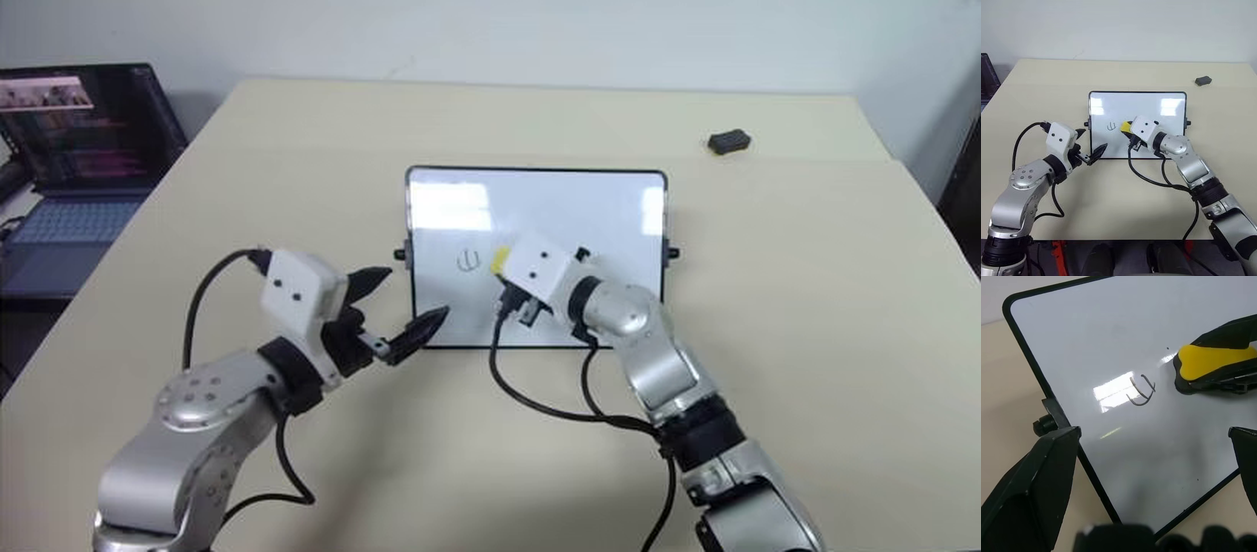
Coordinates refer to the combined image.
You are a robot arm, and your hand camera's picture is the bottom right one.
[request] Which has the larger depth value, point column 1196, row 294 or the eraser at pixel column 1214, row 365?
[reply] I'd go with point column 1196, row 294.
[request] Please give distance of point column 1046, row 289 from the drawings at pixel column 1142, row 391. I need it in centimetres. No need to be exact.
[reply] Just about 10cm.
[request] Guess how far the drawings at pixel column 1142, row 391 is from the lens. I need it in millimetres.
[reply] Its depth is about 167mm.
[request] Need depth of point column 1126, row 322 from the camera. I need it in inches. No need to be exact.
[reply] Around 7in.
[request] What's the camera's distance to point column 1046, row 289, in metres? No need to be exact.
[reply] I'd say 0.16m.
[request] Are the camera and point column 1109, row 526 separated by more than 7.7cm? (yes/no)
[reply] no
